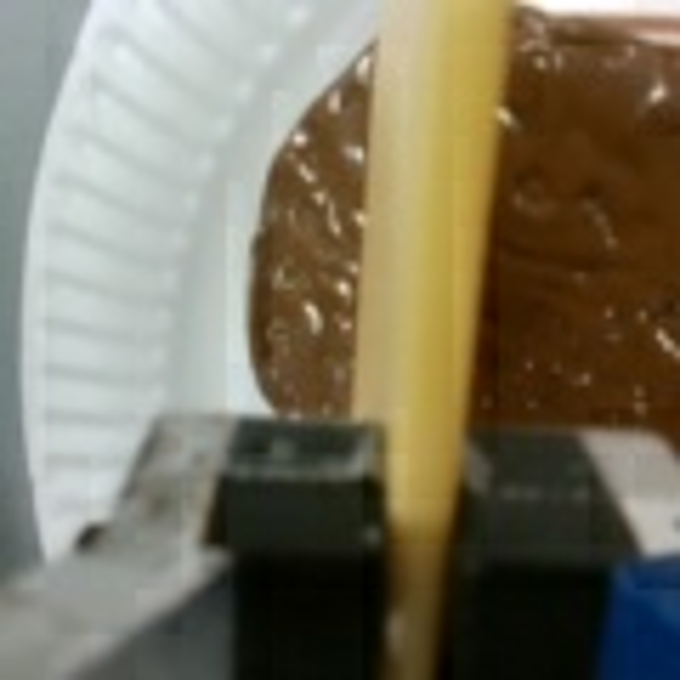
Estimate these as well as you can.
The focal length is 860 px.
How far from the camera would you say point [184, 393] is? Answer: 16.2 cm
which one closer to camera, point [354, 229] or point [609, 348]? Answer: point [609, 348]
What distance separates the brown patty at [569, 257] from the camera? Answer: 10.2 cm
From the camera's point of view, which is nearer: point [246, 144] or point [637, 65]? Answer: point [637, 65]
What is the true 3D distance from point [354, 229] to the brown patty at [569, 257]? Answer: 3.5 cm
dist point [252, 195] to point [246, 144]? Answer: 0.9 cm
